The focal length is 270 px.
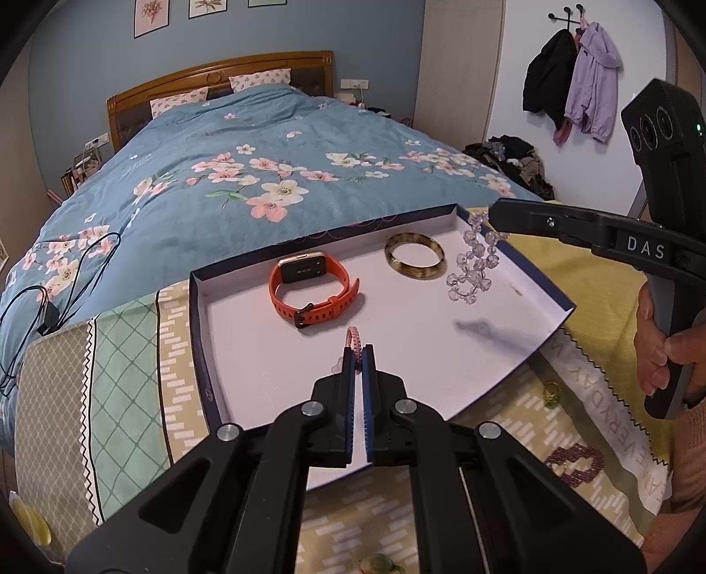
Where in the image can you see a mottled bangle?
(415, 262)

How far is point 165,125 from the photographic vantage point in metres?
1.141

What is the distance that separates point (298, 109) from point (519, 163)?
4.380 ft

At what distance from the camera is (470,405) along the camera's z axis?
0.148m

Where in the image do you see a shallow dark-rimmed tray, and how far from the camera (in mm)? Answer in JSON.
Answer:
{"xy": [201, 317], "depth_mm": 191}

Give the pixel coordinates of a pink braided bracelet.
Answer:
(353, 342)

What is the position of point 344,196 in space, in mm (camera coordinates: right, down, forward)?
(-23, -168, 499)

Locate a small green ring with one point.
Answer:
(552,393)

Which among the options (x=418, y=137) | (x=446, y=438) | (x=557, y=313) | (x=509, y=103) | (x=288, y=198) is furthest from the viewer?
(x=509, y=103)

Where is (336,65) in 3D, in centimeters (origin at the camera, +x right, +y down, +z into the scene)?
(-15.7, -176.9, 166.9)

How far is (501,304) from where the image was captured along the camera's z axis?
232 millimetres

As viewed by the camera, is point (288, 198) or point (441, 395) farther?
point (288, 198)

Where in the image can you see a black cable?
[48,317]

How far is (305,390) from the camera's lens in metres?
0.168

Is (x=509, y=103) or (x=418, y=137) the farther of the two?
(x=509, y=103)

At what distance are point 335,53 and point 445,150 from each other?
1621 millimetres

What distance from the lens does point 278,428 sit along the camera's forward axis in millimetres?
66

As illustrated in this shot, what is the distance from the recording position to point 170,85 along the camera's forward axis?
1178 mm

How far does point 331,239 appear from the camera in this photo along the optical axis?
25.1 centimetres

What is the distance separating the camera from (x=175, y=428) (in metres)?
0.135

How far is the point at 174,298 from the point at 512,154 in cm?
174.6

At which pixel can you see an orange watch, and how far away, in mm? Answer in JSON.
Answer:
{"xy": [311, 286], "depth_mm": 234}

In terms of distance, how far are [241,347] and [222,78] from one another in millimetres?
2084
